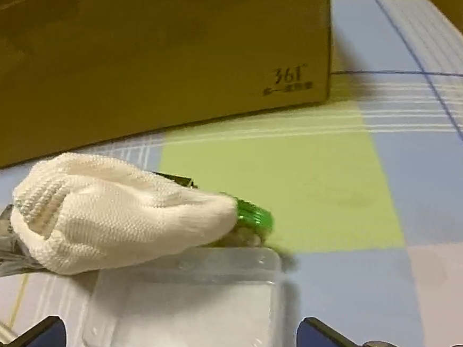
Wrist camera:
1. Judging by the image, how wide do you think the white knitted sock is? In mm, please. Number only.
46
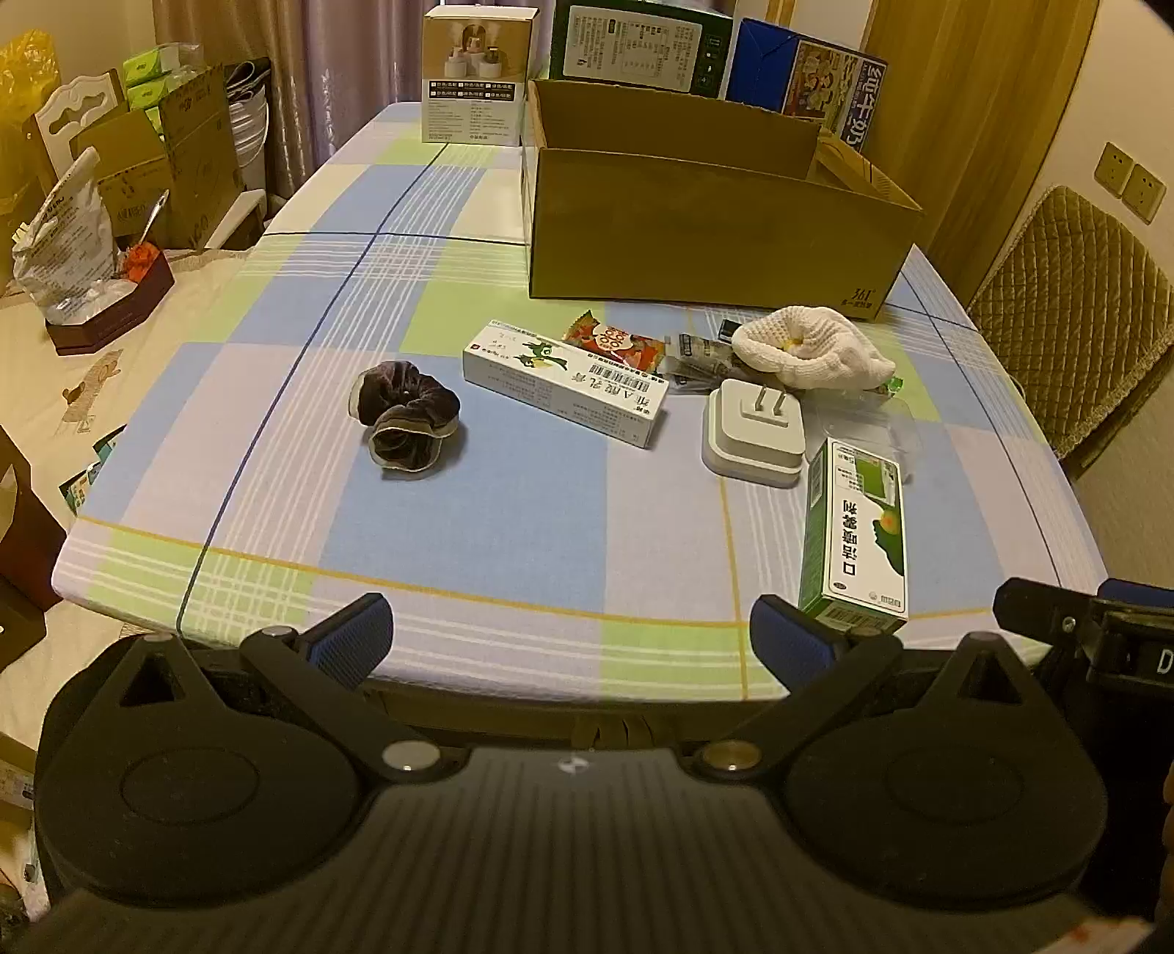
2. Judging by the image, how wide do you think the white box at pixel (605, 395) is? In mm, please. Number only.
45
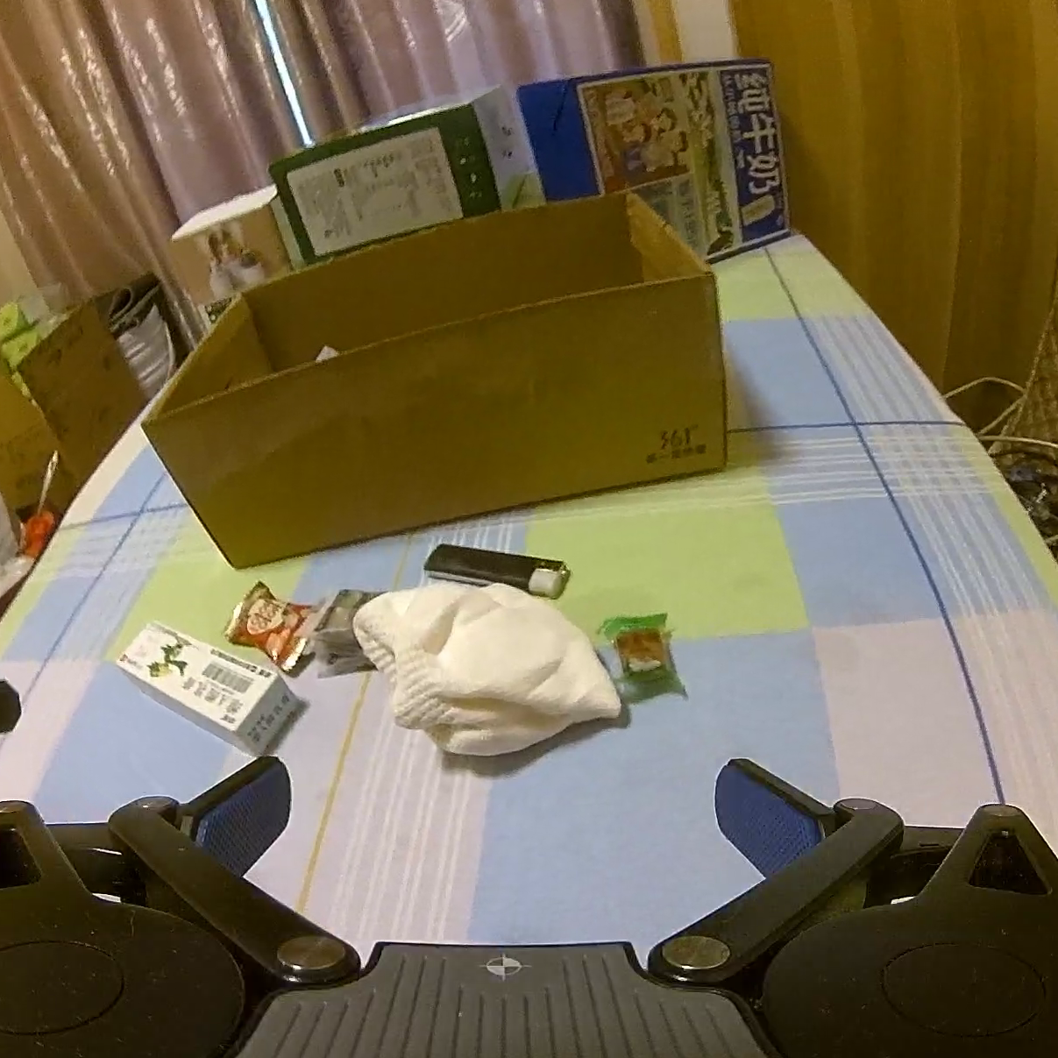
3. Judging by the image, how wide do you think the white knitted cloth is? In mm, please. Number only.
86
